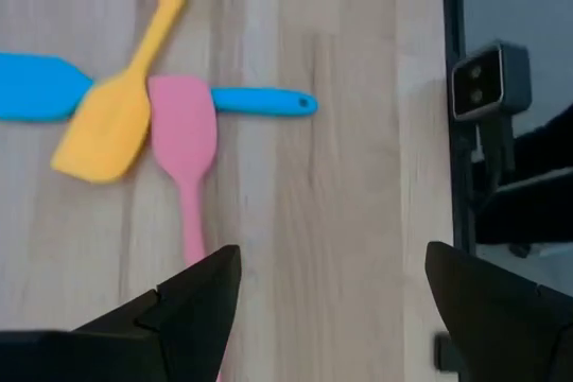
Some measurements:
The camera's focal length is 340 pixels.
how far should the hand go to the side and up or down to be in front of the pink spatula seen at (184,111)
left: 8.0 cm, then up: 3.1 cm
How far to go forward till I'm level with the pink spatula seen at (184,111)?
11.6 cm
